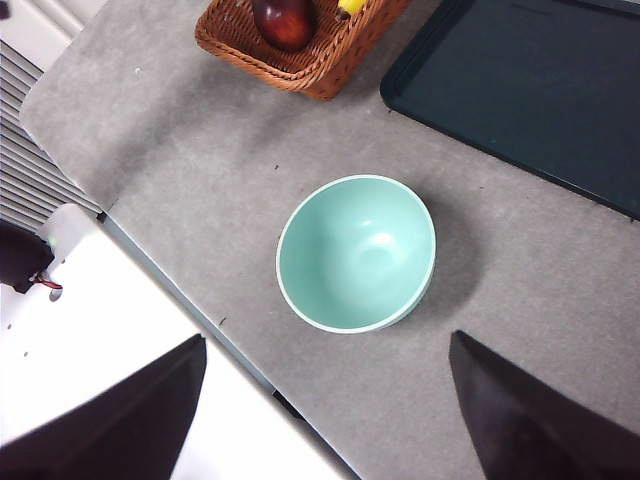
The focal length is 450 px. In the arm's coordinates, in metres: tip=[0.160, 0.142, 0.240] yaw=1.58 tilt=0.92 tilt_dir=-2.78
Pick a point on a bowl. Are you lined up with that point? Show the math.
Bowl: at (357, 253)
Spot straight below the gripper: (461, 421)
Offset right in the image: about -0.066 m
Offset up in the image: about 0.131 m
Image right, in the arm's axes = (cos(yaw), sin(yaw)) = (cos(1.58), sin(1.58)) = (-0.009, 1.000)
Image up, in the arm's axes = (-sin(yaw), cos(yaw)) = (-1.000, -0.009)
Move = offset right * image right + offset up * image up = -0.066 * (-0.009, 1.000) + 0.131 * (-1.000, -0.009) = (-0.130, -0.067) m
Goal = tip + move = (0.160, 0.142) + (-0.130, -0.067) = (0.030, 0.075) m
Distance to move = sqrt((-0.130)^2 + (-0.067)^2) = 0.146 m
Lined up (within 0.02 m)? 0.146 >= 0.02, so no
